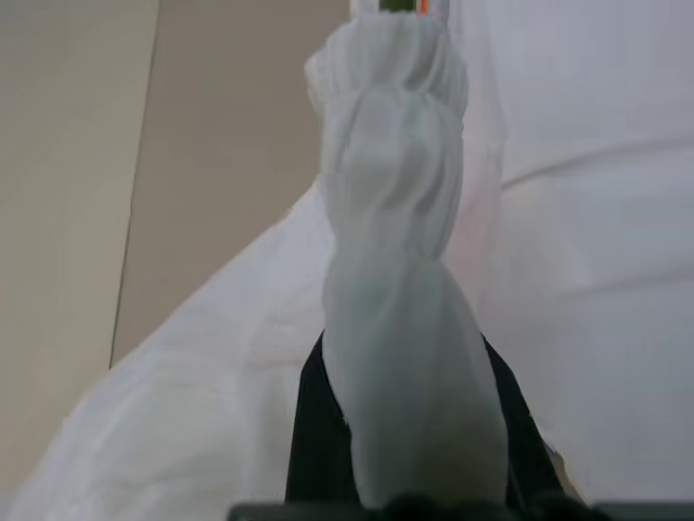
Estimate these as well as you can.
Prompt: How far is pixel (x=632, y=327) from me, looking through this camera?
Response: Close to 172 millimeters.

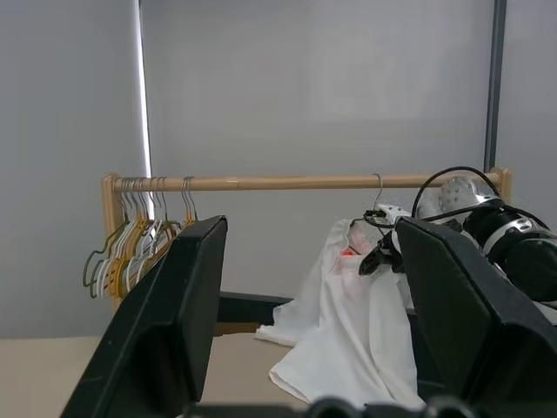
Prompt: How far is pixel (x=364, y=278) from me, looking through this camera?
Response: Close to 591 millimeters.

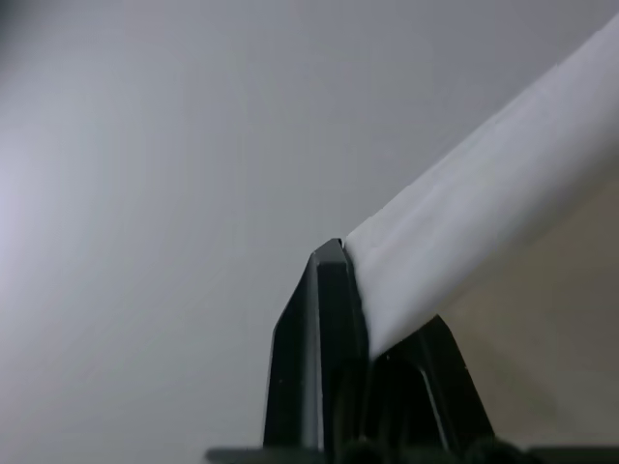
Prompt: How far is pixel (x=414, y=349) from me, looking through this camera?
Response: Close to 64 millimeters.

